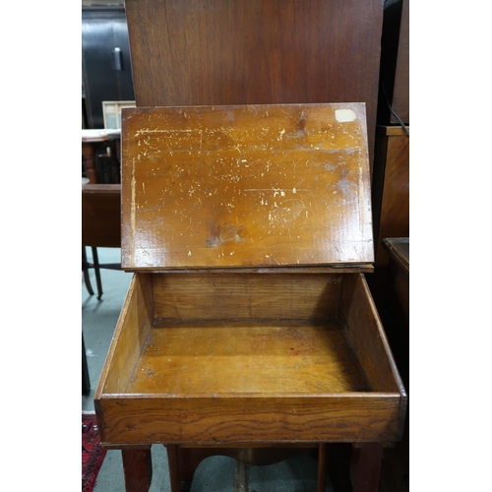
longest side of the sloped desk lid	0.58 m
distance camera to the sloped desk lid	1.47 m
